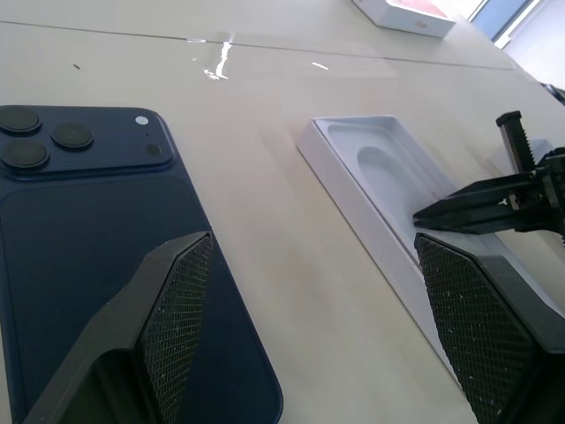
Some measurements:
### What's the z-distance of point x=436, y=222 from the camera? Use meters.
~0.229 meters

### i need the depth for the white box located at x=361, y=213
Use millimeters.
~202 millimeters

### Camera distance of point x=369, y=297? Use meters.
~0.181 meters

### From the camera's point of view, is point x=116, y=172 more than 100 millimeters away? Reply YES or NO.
YES

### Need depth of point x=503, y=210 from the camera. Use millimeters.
~221 millimeters

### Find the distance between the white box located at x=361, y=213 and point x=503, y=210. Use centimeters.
~9.8 centimeters

